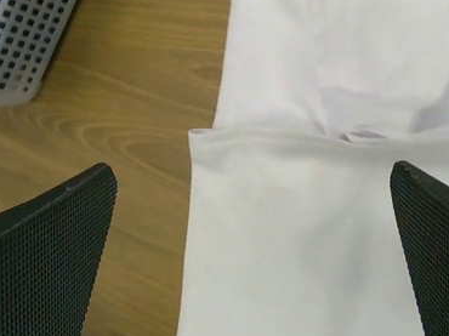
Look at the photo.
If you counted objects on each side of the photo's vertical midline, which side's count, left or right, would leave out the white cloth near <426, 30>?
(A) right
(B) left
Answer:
(B)
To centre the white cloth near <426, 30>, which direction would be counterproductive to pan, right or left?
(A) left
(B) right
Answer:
(A)
